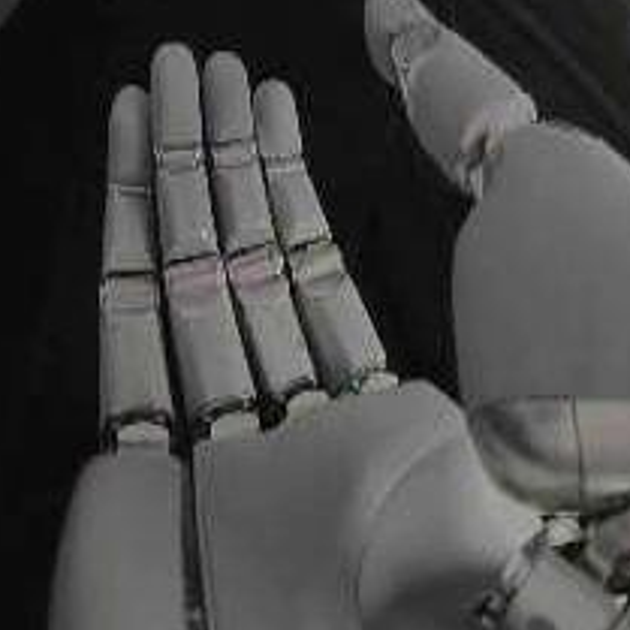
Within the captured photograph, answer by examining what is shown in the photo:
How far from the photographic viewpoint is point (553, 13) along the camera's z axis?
0.79 metres

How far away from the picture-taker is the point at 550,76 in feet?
2.52

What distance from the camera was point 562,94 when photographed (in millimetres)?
776

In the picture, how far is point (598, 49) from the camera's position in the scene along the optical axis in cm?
83.2
